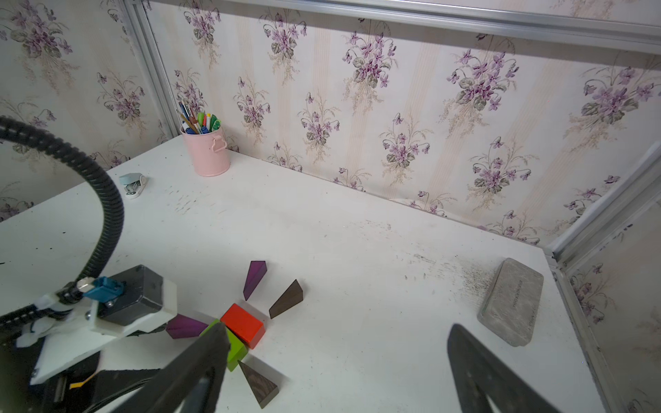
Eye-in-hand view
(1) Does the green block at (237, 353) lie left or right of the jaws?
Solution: left
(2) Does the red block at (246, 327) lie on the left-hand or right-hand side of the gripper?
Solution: left
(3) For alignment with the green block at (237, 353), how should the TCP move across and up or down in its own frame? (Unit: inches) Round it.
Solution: 5 inches to the left, 9 inches down
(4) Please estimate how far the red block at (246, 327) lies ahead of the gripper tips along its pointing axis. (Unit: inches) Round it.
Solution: about 7 inches
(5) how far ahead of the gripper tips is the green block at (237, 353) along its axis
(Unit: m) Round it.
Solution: about 0.14 metres
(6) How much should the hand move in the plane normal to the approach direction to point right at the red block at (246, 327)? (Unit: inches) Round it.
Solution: 5 inches to the left, 9 inches down
